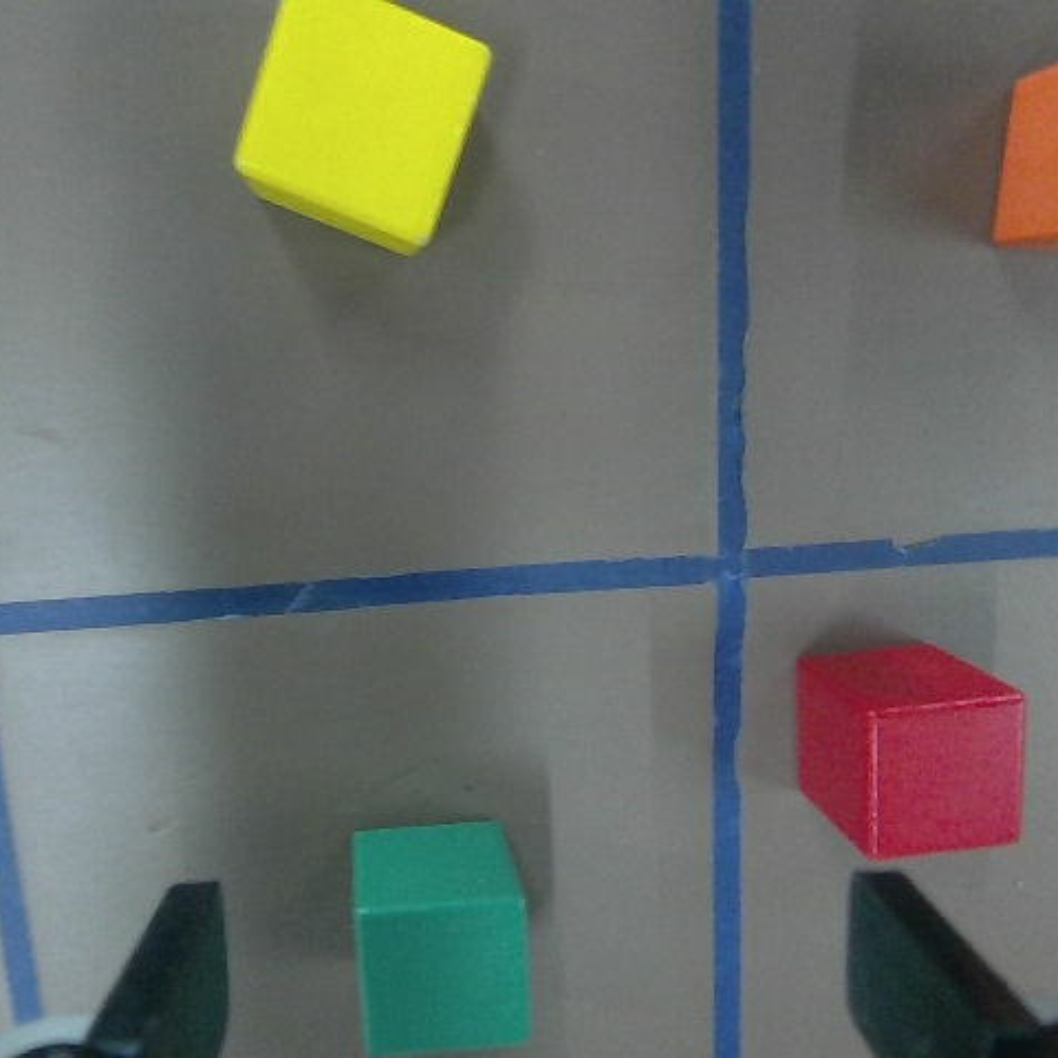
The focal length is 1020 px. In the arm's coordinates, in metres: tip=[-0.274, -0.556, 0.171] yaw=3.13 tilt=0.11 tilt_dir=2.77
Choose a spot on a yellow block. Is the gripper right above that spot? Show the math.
Yellow block: pixel (366, 93)
Spot straight below the gripper: (436, 635)
Error right in the image ≈ -0.019 m
Error up in the image ≈ 0.149 m
Image right, in the arm's axes = (cos(yaw), sin(yaw)) = (cos(3.13), sin(3.13)) = (-1.000, 0.012)
Image up, in the arm's axes = (-sin(yaw), cos(yaw)) = (-0.012, -1.000)
Move = error right · image right + error up · image up = -0.019 · (-1.000, 0.012) + 0.149 · (-0.012, -1.000) = (0.017, -0.149) m
New position = tip + move = (-0.274, -0.556) + (0.017, -0.149) = (-0.257, -0.705) m
Length of the move = √(0.017² + (-0.149)²) = 0.150 m
Lined up (within 0.02 m)? 0.150 ≥ 0.02, so no
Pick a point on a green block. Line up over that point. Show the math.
Green block: pixel (439, 902)
Spot straight below the gripper: (436, 635)
Error right in the image ≈ -0.004 m
Error up in the image ≈ -0.066 m
Image right, in the arm's axes = (cos(yaw), sin(yaw)) = (cos(3.13), sin(3.13)) = (-1.000, 0.012)
Image up, in the arm's axes = (-sin(yaw), cos(yaw)) = (-0.012, -1.000)
Move = error right · image right + error up · image up = -0.004 · (-1.000, 0.012) + (-0.066) · (-0.012, -1.000) = (0.005, 0.066) m
New position = tip + move = (-0.274, -0.556) + (0.005, 0.066) = (-0.269, -0.490) m
Length of the move = √(0.005² + 0.066²) = 0.066 m
Already lined up (within 0.02 m)? 0.066 ≥ 0.02, so no
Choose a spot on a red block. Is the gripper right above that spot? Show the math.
Red block: pixel (911, 737)
Spot straight below the gripper: (436, 635)
Error right in the image ≈ 0.134 m
Error up in the image ≈ -0.024 m
Image right, in the arm's axes = (cos(yaw), sin(yaw)) = (cos(3.13), sin(3.13)) = (-1.000, 0.012)
Image up, in the arm's axes = (-sin(yaw), cos(yaw)) = (-0.012, -1.000)
Move = error right · image right + error up · image up = 0.134 · (-1.000, 0.012) + (-0.024) · (-0.012, -1.000) = (-0.134, 0.026) m
New position = tip + move = (-0.274, -0.556) + (-0.134, 0.026) = (-0.408, -0.530) m
Length of the move = √((-0.134)² + 0.026²) = 0.136 m
Lined up (within 0.02 m)? 0.136 ≥ 0.02, so no
